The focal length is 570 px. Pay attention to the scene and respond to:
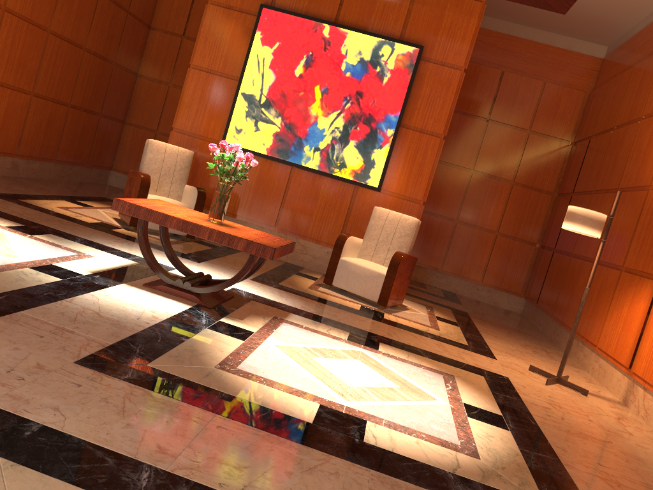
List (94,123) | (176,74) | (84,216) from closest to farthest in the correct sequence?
(84,216) → (94,123) → (176,74)

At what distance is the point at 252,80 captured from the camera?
265 inches

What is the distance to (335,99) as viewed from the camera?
6.61m

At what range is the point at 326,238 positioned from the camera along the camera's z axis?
22.1ft

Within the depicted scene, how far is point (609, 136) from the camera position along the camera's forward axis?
6883mm

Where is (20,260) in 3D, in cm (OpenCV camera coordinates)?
(-196, 25, 362)

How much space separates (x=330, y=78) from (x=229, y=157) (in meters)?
2.97

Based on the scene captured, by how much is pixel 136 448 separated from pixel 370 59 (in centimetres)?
549

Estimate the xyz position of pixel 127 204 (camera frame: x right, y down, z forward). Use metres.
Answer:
(-1.33, -0.12, 3.80)

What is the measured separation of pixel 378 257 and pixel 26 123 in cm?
471

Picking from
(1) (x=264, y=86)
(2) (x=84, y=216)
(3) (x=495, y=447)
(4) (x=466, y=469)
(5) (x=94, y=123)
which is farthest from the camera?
(5) (x=94, y=123)

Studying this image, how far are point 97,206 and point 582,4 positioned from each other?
21.6 feet

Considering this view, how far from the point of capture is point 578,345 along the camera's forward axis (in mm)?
6009

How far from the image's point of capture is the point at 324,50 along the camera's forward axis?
6617 millimetres

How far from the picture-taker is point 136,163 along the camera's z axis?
30.6ft

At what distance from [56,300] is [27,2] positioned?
4901mm

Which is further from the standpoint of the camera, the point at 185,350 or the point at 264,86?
the point at 264,86

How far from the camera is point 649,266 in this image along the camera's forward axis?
4825 mm

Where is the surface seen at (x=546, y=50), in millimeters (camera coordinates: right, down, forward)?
(3292, -2581, 8468)

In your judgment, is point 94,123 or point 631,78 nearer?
point 631,78

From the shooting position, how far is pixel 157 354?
2.75 m

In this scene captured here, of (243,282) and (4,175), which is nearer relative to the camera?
(243,282)

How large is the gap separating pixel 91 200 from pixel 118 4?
10.1 feet
